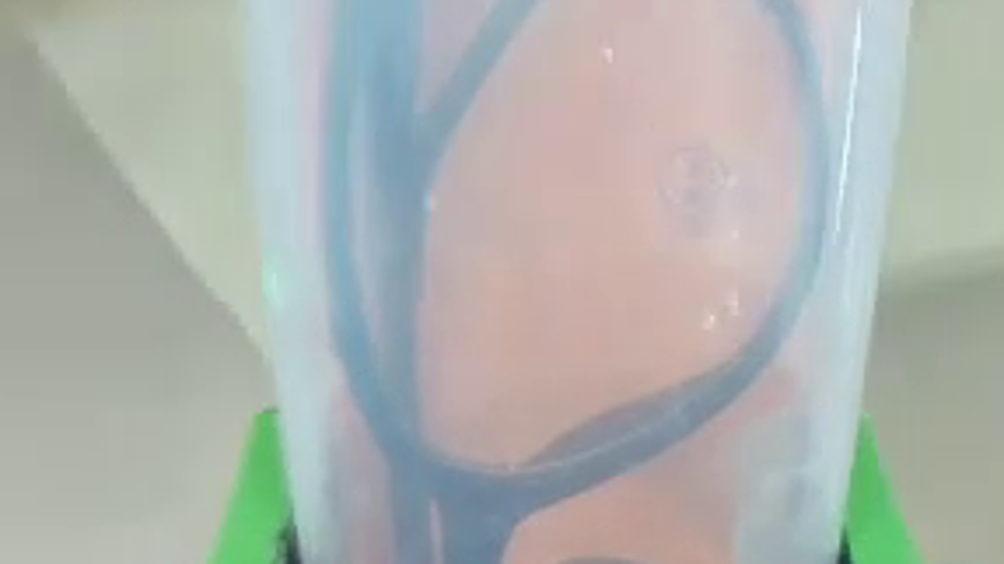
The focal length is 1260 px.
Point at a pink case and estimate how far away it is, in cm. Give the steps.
Pixel: (568, 310)
Edges: (274, 345), (865, 345)
Size in the image = 865 − 274 = 591 px
Real size ≈ 5.8 cm
Depth = focal length × real size ÷ size in the image = 1260 × 5.8 ÷ 591 = 12.4 cm
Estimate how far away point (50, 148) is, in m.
0.325
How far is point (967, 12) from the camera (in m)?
0.242
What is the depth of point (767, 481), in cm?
12.4
